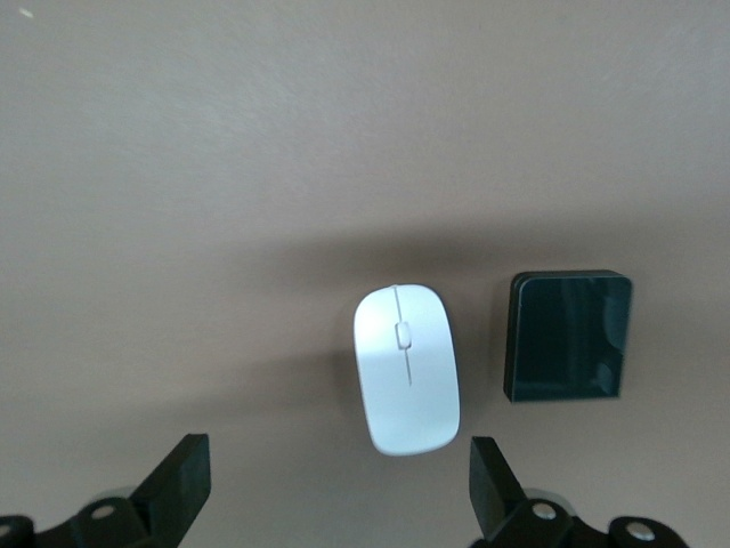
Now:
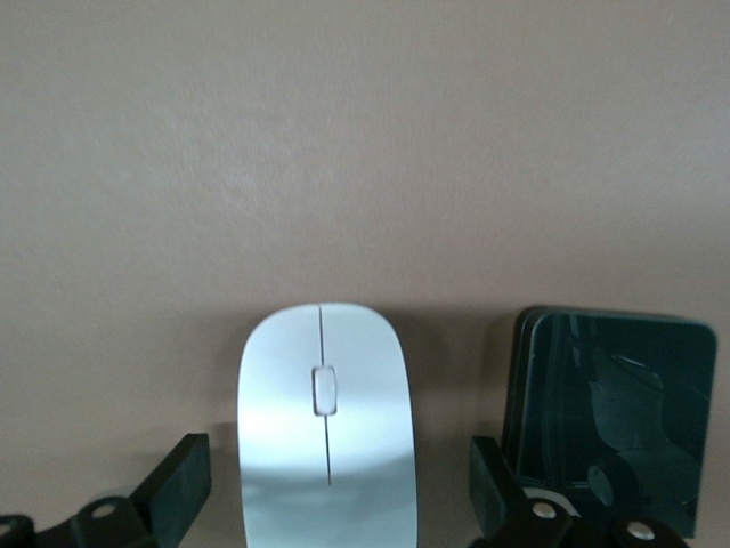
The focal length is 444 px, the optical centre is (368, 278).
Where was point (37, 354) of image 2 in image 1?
[232, 327]
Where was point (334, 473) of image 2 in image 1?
[413, 377]
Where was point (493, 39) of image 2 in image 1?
[489, 106]
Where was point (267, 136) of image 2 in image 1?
[352, 186]
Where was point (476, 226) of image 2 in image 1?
[484, 227]
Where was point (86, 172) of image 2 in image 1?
[247, 220]
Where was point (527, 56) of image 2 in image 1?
[512, 114]
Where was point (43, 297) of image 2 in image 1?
[232, 295]
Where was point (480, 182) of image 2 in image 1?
[485, 199]
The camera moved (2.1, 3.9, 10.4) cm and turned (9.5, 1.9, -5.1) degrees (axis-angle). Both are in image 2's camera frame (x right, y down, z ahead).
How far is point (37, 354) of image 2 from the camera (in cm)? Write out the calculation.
Same point in image 1: (232, 327)
Lens distortion: small
With the camera's turn undone = (232, 327) rotated by (-9.5, -1.9, 5.1) degrees = (204, 391)
Parallax in x = 204 - 37 = 167 px
Pixels from centre = 204 - 368 = -164 px
Depth = (focal length · move right - pixels from centre · move ahead) / parallax = (444 · 2.1 - (-164) · 10.4) / 167 = (932.4 - (-1705.6)) / 167 = 2638 / 167 = 15.8 cm
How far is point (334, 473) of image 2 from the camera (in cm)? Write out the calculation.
Same point in image 1: (413, 377)
Lens distortion: small
With the camera's turn undone = (413, 377) rotated by (-9.5, -1.9, 5.1) degrees = (387, 461)
Parallax in x = 387 - 334 = 53 px
Pixels from centre = 387 - 368 = 19 px
Depth = (focal length · move right - pixels from centre · move ahead) / parallax = (444 · 2.1 - 19 · 10.4) / 53 = (932.4 - 197.6) / 53 = 734.8 / 53 = 13.9 cm
